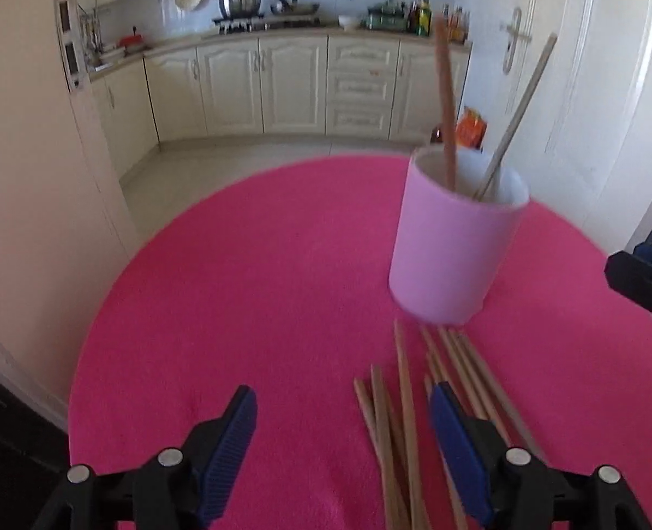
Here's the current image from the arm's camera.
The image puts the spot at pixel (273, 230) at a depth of 0.310 metres.
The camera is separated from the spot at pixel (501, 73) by 0.885 metres.
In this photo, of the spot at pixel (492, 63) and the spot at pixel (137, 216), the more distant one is the spot at pixel (137, 216).
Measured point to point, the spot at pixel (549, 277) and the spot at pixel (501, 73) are 0.976 metres apart.
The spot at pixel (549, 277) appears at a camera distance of 0.273 metres.
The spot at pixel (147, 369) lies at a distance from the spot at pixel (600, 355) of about 0.360 metres.
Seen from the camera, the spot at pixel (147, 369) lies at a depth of 0.202 metres.
